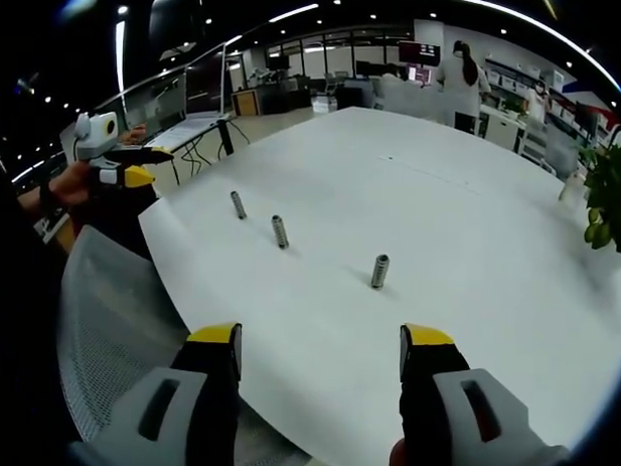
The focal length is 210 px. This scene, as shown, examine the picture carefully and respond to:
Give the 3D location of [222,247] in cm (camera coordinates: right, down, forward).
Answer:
(-15.4, 2.4, 35.1)

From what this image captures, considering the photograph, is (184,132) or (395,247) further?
(184,132)

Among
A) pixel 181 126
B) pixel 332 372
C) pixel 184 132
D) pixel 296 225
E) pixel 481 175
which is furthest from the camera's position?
pixel 181 126

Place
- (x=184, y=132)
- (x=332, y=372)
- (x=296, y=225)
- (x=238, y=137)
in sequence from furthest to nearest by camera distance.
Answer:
(x=238, y=137) → (x=184, y=132) → (x=296, y=225) → (x=332, y=372)

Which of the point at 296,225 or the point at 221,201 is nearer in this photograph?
the point at 296,225

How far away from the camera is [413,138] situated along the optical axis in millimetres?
646

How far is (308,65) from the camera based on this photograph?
4447 mm

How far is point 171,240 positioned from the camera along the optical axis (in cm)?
38.6

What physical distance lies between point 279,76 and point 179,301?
5.703 meters

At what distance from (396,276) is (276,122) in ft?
14.075

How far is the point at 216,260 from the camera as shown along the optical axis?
1.084 ft

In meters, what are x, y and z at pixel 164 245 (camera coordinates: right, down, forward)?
(-0.311, 0.025, 0.377)

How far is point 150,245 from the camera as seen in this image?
1.259 feet

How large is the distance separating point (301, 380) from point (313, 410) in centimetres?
3.7

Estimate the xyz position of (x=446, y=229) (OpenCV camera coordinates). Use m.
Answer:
(0.238, -0.006, 0.320)

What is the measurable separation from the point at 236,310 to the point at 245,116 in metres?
5.669

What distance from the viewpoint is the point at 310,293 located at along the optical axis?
0.271 m

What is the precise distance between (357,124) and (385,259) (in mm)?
749

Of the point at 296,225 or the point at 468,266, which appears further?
the point at 296,225

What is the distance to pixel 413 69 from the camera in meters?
2.238

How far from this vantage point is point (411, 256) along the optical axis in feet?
0.957

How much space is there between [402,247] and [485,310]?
0.543ft

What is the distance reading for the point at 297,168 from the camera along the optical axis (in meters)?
0.531
